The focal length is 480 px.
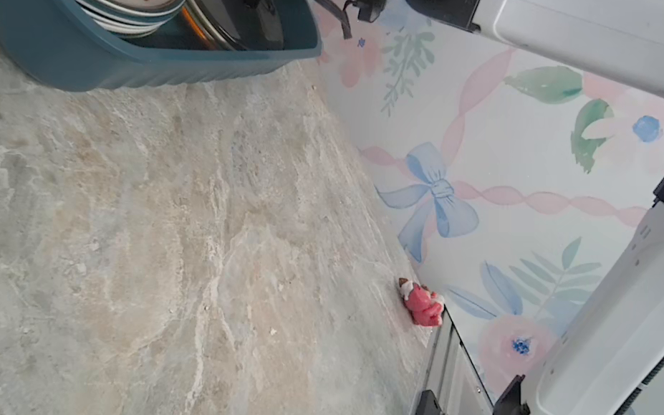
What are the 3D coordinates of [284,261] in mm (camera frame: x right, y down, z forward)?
(-46, 45, 433)

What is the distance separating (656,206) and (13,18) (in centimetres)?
43.4

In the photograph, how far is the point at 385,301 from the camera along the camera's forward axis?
604 mm

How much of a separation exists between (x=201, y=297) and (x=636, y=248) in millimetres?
320

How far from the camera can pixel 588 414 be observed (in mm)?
410

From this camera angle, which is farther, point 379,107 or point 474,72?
point 379,107

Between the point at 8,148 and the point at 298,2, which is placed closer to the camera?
the point at 8,148

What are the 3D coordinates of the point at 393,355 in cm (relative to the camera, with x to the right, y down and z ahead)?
(6.5, 15.7, 56.9)

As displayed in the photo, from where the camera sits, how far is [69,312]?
0.779ft

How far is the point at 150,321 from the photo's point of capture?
281mm

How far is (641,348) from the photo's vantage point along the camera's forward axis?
1.261 feet

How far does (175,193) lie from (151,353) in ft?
0.362

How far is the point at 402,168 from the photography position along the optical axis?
75.9cm

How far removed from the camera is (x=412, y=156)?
75.0 centimetres

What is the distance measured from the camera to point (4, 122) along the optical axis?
9.37 inches

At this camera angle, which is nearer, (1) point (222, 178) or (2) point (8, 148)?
(2) point (8, 148)

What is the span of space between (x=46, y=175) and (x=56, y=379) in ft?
0.336

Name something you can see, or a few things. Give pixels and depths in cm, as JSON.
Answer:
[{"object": "darker plates", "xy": [212, 26], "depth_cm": 39.8}]
